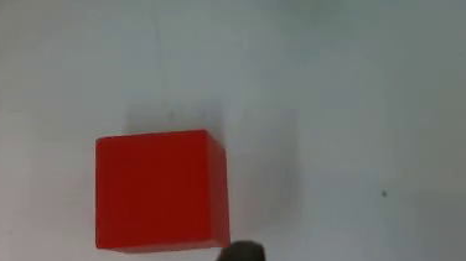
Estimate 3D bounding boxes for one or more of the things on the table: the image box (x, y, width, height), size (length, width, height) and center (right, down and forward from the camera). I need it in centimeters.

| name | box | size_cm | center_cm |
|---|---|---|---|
| red cube | [95, 130, 136, 122] | [5.2, 4.8, 5.0] | [-2.8, 3.0, 34.7] |

